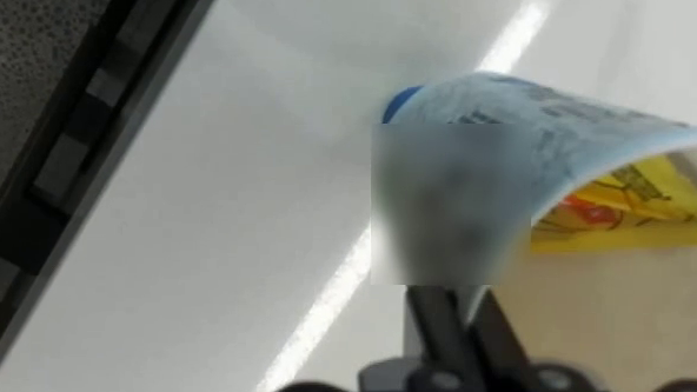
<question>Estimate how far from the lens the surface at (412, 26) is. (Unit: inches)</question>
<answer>Approximately 12.0 in</answer>
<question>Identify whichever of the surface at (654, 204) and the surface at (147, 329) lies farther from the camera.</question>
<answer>The surface at (147, 329)</answer>
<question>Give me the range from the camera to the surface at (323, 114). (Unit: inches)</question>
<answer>Approximately 12.2 in</answer>
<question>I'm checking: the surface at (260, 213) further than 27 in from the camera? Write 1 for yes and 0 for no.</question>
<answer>0</answer>
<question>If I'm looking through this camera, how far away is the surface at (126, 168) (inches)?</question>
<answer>Approximately 12.0 in</answer>
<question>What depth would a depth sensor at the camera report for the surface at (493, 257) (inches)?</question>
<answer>Approximately 6.1 in</answer>
